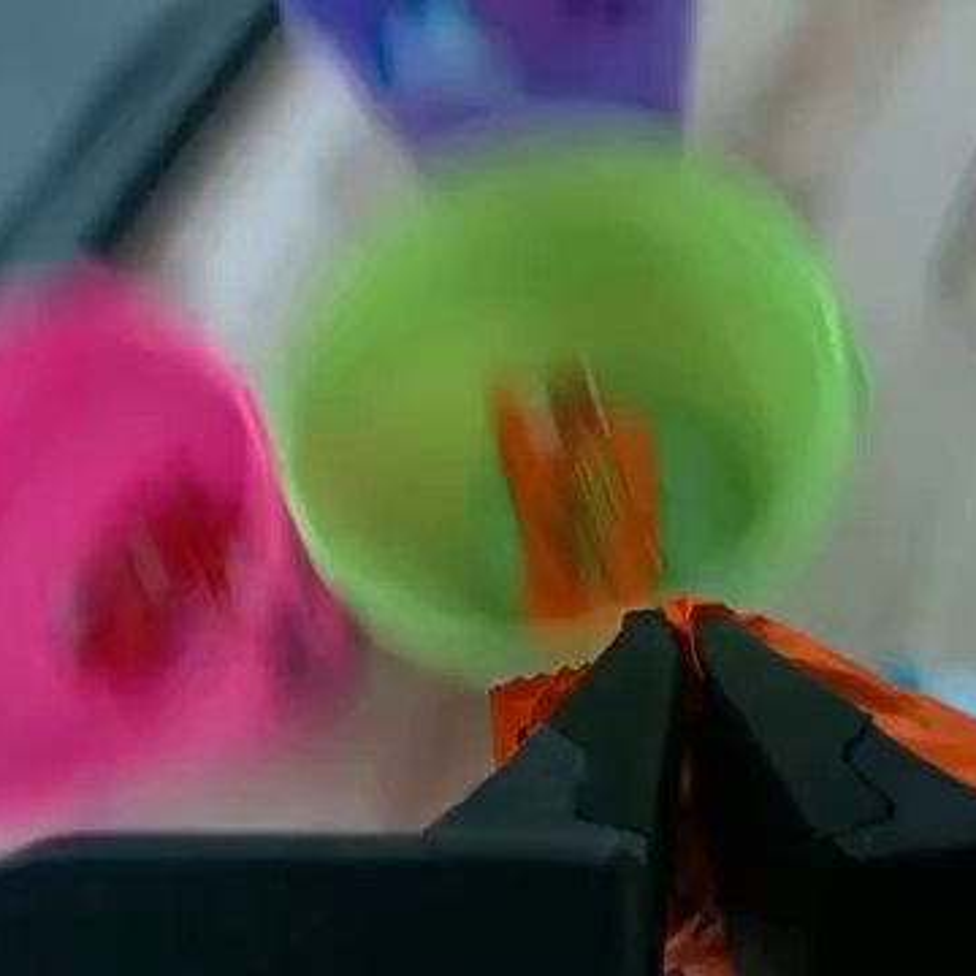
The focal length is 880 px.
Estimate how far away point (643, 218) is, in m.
0.263
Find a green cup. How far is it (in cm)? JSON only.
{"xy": [603, 253], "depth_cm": 28.1}
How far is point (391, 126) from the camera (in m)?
0.287
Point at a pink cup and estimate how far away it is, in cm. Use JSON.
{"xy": [55, 408], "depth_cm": 28.3}
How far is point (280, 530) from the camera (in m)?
0.221
